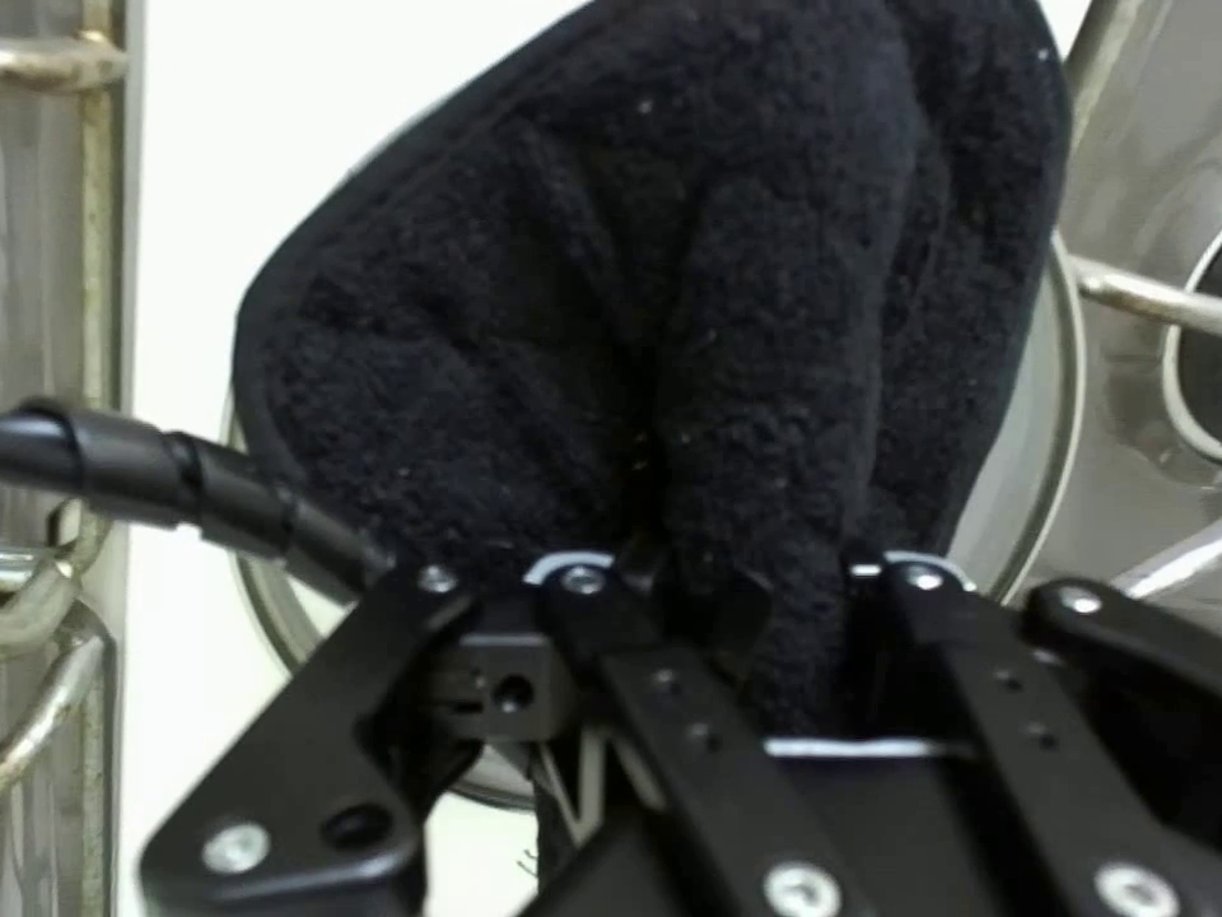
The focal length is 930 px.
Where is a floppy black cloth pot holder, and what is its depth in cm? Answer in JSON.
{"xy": [633, 306], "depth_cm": 13.9}
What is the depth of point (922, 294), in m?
0.15
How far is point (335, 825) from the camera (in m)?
0.09
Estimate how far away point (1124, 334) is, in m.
0.23
